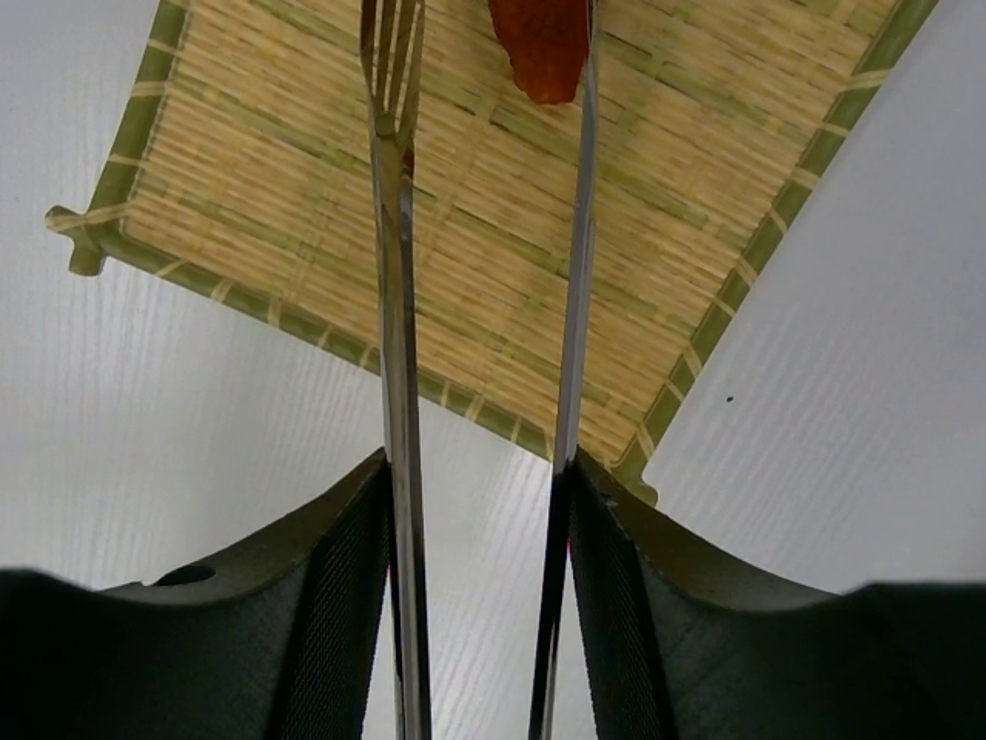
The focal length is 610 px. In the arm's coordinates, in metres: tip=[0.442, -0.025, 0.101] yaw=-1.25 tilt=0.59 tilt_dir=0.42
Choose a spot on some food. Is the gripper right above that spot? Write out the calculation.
Food: pixel (543, 34)
Where the gripper would land: (493, 374)
Gap right in the image ≈ 0.015 m
Gap up in the image ≈ 0.108 m
Image right, in the arm's axes = (cos(yaw), sin(yaw)) = (cos(-1.25), sin(-1.25)) = (0.315, -0.949)
Image up, in the arm's axes = (-sin(yaw), cos(yaw)) = (0.949, 0.315)
Move = gap right × image right + gap up × image up = 0.015 × (0.315, -0.949) + 0.108 × (0.949, 0.315) = (0.107, 0.020) m
Target = tip + move = (0.442, -0.025) + (0.107, 0.020) = (0.549, -0.005) m
Distance to move = √(0.107² + 0.020²) = 0.109 m
Lined up (within 0.02 m)? 0.109 ≥ 0.02, so no
